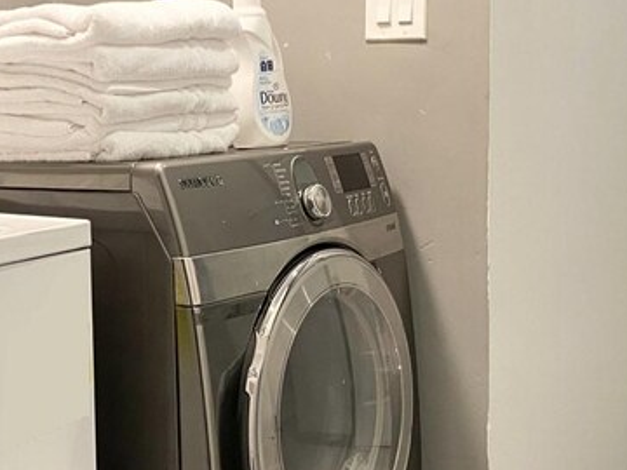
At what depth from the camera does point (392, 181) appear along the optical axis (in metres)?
2.18

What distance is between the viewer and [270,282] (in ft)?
5.68

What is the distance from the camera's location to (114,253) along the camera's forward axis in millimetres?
1670

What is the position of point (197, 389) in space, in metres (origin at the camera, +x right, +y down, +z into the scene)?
(-0.16, 0.21, 1.61)

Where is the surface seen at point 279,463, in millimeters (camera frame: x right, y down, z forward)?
(-49, 332, 1713)

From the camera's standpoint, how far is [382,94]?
2.18 m

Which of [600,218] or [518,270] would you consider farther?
[600,218]

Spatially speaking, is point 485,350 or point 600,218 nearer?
point 485,350

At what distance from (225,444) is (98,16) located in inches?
24.8

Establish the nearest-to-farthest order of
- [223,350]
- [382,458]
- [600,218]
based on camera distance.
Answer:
[223,350] < [382,458] < [600,218]

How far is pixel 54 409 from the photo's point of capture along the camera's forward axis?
147 centimetres

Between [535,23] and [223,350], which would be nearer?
[223,350]

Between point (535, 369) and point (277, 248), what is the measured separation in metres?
0.79

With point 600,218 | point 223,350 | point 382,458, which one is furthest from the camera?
point 600,218

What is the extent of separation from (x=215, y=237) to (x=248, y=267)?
0.24 ft

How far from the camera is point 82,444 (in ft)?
5.00

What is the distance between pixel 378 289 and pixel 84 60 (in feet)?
2.02

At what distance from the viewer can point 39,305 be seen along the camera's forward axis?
1.45 meters

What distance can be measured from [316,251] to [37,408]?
0.57 metres

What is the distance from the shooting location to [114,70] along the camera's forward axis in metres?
1.70

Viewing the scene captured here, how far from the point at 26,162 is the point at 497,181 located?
0.82 m

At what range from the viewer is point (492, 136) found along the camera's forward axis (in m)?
2.10

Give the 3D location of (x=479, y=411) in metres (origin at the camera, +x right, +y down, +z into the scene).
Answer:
(0.30, 0.32, 2.15)
